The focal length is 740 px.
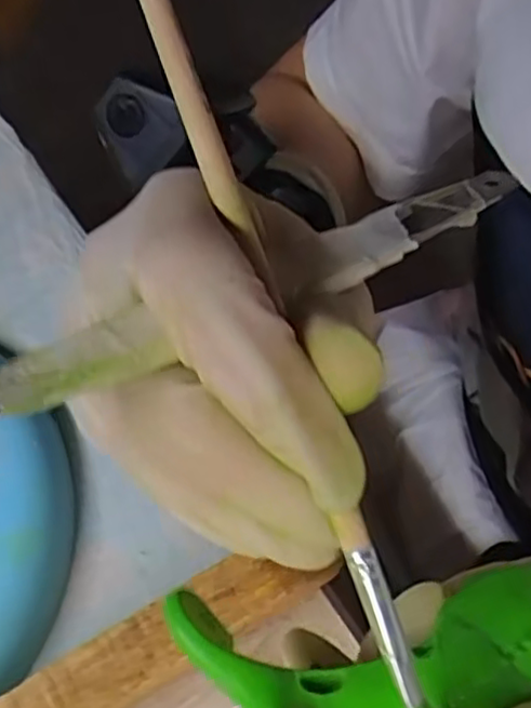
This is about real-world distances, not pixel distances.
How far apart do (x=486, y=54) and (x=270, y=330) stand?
164 mm

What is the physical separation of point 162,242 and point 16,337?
0.671 ft

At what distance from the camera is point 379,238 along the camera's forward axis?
0.537 feet

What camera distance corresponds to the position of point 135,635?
21.1cm

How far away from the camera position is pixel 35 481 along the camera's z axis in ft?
0.85

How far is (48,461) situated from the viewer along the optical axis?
0.863ft

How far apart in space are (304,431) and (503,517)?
304mm

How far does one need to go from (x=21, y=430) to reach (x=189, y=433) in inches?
6.08

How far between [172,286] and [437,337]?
36.1 centimetres

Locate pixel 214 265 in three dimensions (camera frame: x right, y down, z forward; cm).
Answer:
(-0.8, -1.4, 12.1)

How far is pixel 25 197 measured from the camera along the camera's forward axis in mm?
340

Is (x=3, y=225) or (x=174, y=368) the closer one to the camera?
(x=174, y=368)

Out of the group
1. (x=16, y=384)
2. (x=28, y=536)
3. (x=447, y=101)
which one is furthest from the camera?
(x=447, y=101)

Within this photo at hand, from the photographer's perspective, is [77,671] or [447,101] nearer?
[77,671]

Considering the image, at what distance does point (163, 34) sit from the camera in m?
0.14

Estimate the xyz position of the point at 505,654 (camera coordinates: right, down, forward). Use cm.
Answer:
(5.6, 7.0, 16.6)

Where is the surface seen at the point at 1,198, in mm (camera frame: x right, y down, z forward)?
(-120, -70, 340)

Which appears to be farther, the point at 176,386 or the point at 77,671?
the point at 77,671

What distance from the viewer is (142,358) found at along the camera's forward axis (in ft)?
0.42

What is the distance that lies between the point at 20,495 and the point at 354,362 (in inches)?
6.78

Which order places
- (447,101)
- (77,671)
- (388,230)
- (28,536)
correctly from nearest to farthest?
(388,230), (77,671), (28,536), (447,101)

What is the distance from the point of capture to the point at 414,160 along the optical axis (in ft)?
0.99

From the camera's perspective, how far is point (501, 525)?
0.39 meters
